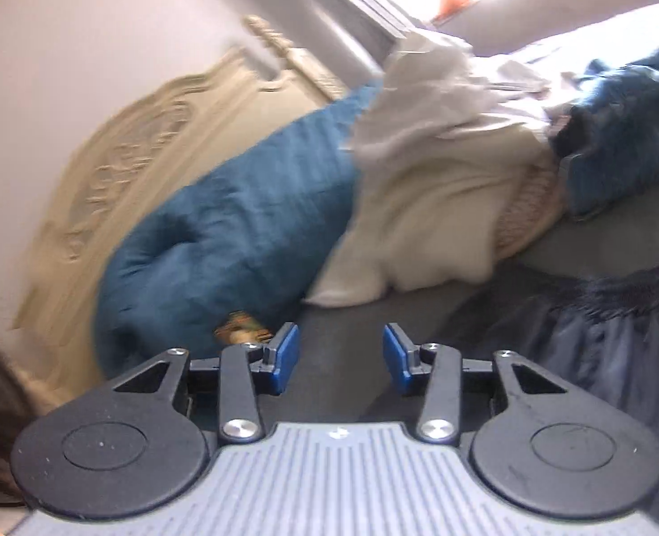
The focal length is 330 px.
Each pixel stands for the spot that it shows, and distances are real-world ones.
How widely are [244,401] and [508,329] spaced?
30.4 cm

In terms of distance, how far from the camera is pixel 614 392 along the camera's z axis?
169 millimetres

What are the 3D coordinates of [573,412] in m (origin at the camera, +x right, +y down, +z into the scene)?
(0.053, 0.032, 0.053)

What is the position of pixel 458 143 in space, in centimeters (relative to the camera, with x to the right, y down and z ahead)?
(14.9, -14.6, 35.0)

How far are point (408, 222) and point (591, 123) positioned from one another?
0.825ft

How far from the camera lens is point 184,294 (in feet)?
2.184

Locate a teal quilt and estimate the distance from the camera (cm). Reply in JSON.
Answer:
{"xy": [243, 211], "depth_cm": 74.8}

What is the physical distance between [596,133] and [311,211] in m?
0.577

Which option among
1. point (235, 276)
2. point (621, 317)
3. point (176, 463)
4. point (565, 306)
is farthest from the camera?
point (235, 276)

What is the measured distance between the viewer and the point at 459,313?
1.239 feet

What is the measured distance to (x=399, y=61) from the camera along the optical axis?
38.9 cm

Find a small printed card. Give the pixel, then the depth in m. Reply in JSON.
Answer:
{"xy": [241, 330], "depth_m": 0.657}

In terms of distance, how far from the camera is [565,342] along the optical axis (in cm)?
23.9

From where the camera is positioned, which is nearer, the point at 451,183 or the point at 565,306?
the point at 565,306

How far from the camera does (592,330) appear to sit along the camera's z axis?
0.222 metres

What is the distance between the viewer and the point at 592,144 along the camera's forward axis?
9.37 inches

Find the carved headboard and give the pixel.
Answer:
(131, 149)

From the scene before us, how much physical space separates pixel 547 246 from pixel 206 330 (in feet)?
2.068

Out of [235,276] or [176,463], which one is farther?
[235,276]

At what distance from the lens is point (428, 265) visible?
15.17 inches
